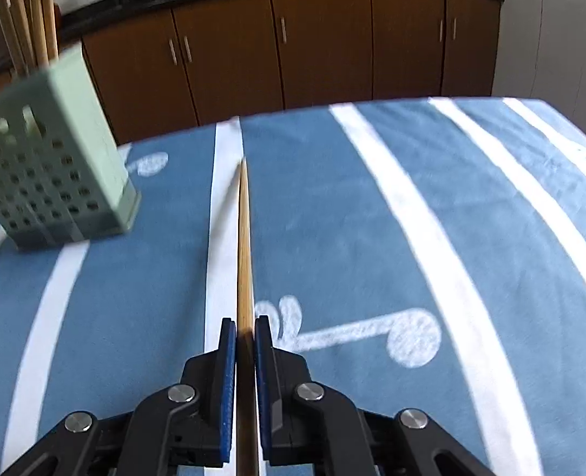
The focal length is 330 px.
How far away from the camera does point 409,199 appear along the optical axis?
241 mm

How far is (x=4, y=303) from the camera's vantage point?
0.190 meters

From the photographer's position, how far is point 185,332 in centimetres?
17.4

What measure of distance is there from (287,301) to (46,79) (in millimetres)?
197

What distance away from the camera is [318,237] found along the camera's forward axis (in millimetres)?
220

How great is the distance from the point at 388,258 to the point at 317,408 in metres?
0.144

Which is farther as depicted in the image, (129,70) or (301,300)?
(129,70)

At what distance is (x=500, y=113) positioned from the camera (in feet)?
1.128

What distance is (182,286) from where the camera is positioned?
7.79 inches

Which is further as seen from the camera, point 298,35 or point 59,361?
point 298,35

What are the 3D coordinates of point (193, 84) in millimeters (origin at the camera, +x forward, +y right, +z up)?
(1212, -386, 629)

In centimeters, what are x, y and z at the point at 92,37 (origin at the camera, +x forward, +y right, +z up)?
(94.9, -74.3, 79.6)

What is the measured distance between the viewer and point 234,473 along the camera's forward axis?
120mm

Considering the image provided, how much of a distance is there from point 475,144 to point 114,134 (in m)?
1.419

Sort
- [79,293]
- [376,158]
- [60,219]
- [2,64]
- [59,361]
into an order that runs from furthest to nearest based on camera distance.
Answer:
1. [2,64]
2. [376,158]
3. [60,219]
4. [79,293]
5. [59,361]

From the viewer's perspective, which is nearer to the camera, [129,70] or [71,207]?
[71,207]

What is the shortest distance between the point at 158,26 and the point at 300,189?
117.8cm

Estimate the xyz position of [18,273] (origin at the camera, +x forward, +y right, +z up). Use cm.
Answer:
(21.4, -23.3, -3.0)

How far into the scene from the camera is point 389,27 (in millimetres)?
1181

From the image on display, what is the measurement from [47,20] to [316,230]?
216mm

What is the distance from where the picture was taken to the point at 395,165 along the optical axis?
10.77 inches

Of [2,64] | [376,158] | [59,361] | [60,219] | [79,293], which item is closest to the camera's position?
[59,361]

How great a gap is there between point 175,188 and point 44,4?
18.9cm
